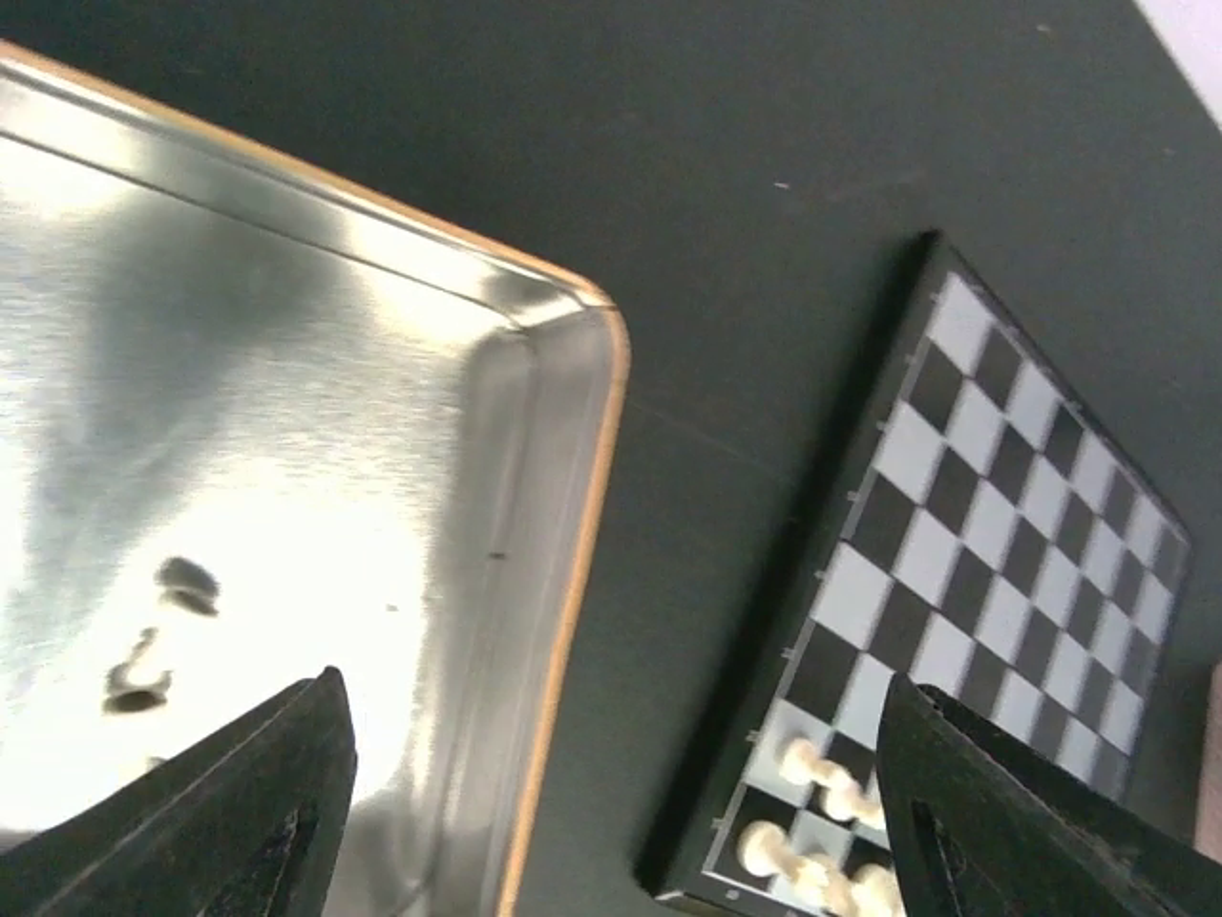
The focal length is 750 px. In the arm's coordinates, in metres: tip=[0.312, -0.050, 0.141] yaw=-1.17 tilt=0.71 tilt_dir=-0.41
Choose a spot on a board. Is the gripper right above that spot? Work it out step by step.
Board: at (999, 562)
Spot straight below the gripper: (370, 590)
Error right in the image ~ 0.272 m
Error up in the image ~ -0.007 m, after correcting for the viewing angle (in raw pixels, the point is above the landing spot)
Image right, in the arm's axes = (cos(yaw), sin(yaw)) = (cos(-1.17), sin(-1.17)) = (0.390, -0.921)
Image up, in the arm's axes = (-sin(yaw), cos(yaw)) = (0.921, 0.390)
Move = error right * image right + error up * image up = 0.272 * (0.390, -0.921) + (-0.007) * (0.921, 0.390) = (0.100, -0.253) m
New position = tip + move = (0.312, -0.050) + (0.100, -0.253) = (0.412, -0.303) m
Length of the move = sqrt(0.100**2 + (-0.253)**2) = 0.272 m
Lined up (within 0.02 m)? 0.272 >= 0.02, so no
